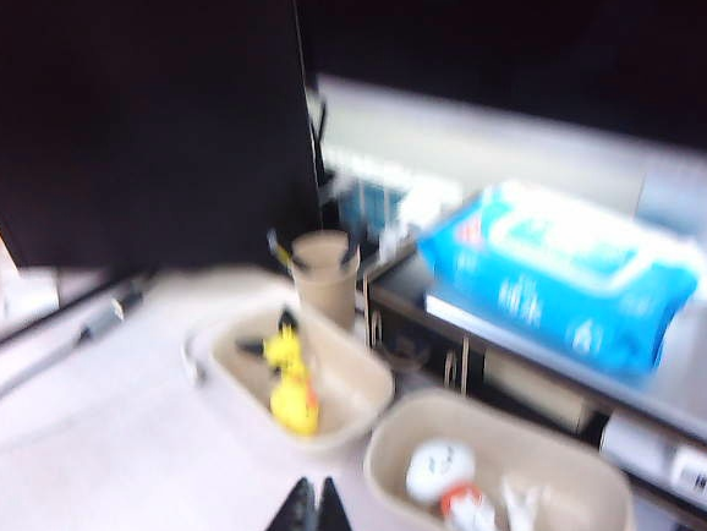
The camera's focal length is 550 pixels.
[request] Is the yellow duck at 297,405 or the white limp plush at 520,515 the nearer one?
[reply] The white limp plush.
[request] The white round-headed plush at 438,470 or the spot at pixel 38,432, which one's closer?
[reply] The white round-headed plush at 438,470.
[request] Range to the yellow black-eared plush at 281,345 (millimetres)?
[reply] 555 millimeters.
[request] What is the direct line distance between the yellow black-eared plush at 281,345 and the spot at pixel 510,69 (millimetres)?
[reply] 328 millimeters.
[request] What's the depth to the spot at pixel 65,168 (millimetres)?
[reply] 585 millimeters.
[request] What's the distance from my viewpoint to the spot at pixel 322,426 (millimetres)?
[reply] 511 millimeters.
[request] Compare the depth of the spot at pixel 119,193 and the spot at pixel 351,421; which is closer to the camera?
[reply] The spot at pixel 351,421.
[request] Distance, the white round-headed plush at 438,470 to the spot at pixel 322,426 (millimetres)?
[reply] 127 millimeters.
